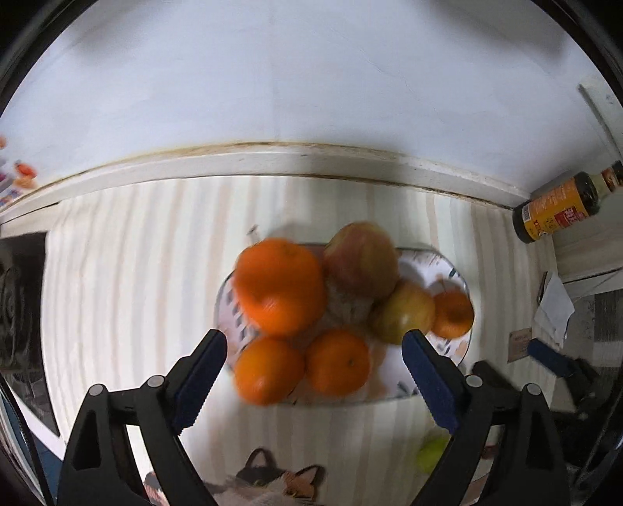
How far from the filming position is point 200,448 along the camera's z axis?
0.21 m

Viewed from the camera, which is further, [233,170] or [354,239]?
[233,170]

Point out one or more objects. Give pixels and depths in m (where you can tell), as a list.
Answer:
- floral plate [452, 269]: 0.245 m
- dark sauce bottle [561, 206]

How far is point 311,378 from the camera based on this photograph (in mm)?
192

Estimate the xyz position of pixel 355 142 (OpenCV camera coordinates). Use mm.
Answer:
(48, -135, 237)

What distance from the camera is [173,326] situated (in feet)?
0.77

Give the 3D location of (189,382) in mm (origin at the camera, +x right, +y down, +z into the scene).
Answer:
(-46, 44, 72)

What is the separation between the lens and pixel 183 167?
0.819 ft

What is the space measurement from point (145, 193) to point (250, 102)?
0.20 m

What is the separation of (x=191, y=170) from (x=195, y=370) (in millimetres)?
262

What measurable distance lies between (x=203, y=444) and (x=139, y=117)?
1.238 feet

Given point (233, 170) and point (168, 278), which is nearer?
point (168, 278)

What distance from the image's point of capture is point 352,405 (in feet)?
0.77

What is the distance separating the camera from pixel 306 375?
19.7cm

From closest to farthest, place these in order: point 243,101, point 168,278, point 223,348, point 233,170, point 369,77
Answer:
point 223,348 → point 369,77 → point 243,101 → point 168,278 → point 233,170

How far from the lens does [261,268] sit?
0.18m

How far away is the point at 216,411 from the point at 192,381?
0.20 meters

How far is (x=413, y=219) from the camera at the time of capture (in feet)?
0.93
